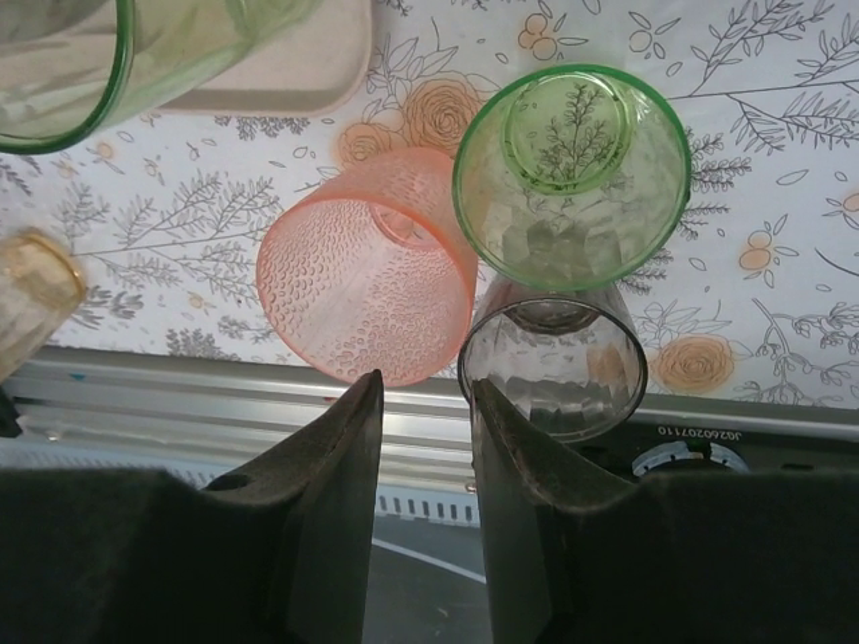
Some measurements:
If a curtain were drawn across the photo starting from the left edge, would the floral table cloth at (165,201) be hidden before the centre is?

yes

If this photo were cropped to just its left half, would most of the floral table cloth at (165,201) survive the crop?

yes

